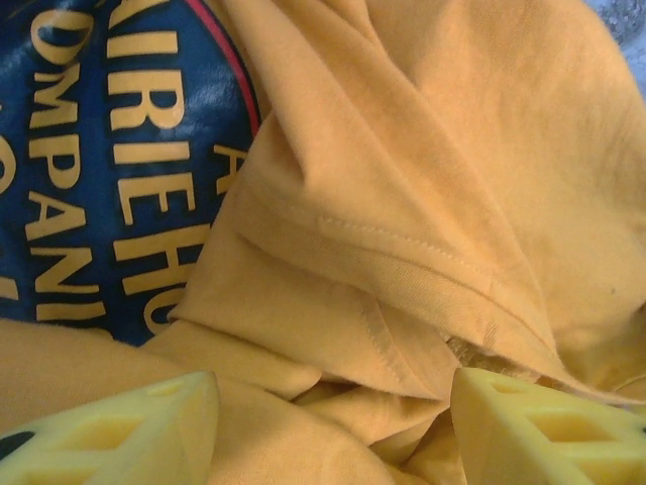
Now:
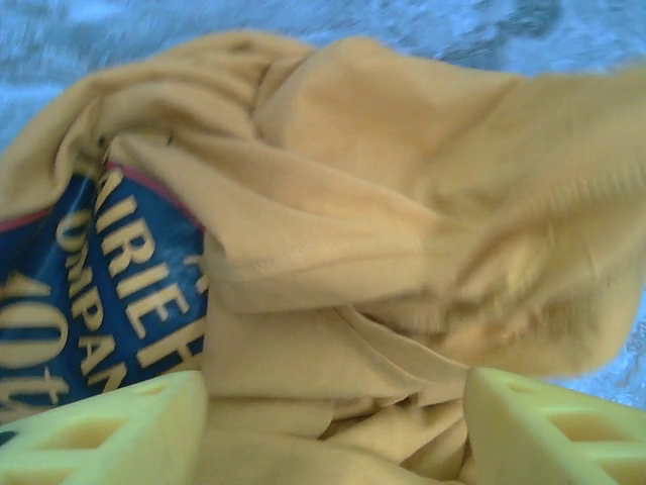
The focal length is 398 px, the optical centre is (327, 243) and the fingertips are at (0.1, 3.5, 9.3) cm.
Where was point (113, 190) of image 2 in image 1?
[151, 7]
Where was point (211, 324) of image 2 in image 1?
[214, 237]
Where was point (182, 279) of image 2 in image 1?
[200, 169]
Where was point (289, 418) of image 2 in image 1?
[271, 371]
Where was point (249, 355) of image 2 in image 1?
[249, 291]
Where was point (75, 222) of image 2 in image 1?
[65, 21]
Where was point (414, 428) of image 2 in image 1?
[394, 416]
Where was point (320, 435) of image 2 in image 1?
[295, 396]
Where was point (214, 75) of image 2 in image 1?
out of view
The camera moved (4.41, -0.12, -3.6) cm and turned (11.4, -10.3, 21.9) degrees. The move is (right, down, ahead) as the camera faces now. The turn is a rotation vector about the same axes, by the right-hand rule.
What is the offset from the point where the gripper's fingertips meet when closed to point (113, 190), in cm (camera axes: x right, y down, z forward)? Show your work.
Same point in image 1: (151, 7)
Lens distortion: small
Without the rotation = (151, 7) rotated by (-11.4, 10.3, -21.9) degrees = (189, 171)
Disparity in x = 189 - 113 = 76 px
Pixels from centre = 189 - 327 = -138 px
Depth = (focal length * move right - pixels from centre * move ahead) / disparity = (398 * 4.41 - (-138) * (-3.6)) / 76 = (1755.18 - 496.8) / 76 = 1258.38 / 76 = 16.6 cm
Right of the camera = (x - centre x) * depth / focal length = (113 - 327) * 16.6 / 398 = -8.9 cm
Down from the camera = (y - centre y) * depth / focal length = (190 - 243) * 16.6 / 398 = -2.2 cm
Offset = (right, down, depth) - fingertips = (-8.9, -2.2, 16.6) - (0.1, 3.5, 9.3) = (-9.0, -5.7, 7.3) cm
Between the fingers? no
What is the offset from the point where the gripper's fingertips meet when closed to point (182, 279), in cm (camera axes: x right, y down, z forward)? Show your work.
Same point in image 1: (200, 169)
Lens distortion: small
Without the rotation = (200, 169) rotated by (-11.4, 10.3, -21.9) degrees = (272, 286)
Disparity in x = 272 - 182 = 90 px
Pixels from centre = 272 - 327 = -55 px
Depth = (focal length * move right - pixels from centre * move ahead) / disparity = (398 * 4.41 - (-55) * (-3.6)) / 90 = (1755.18 - 198) / 90 = 1557.18 / 90 = 17.3 cm
Right of the camera = (x - centre x) * depth / focal length = (182 - 327) * 17.3 / 398 = -6.3 cm
Down from the camera = (y - centre y) * depth / focal length = (279 - 243) * 17.3 / 398 = 1.6 cm
Offset = (right, down, depth) - fingertips = (-6.3, 1.6, 17.3) - (0.1, 3.5, 9.3) = (-6.4, -1.9, 8.0) cm
Between the fingers? no
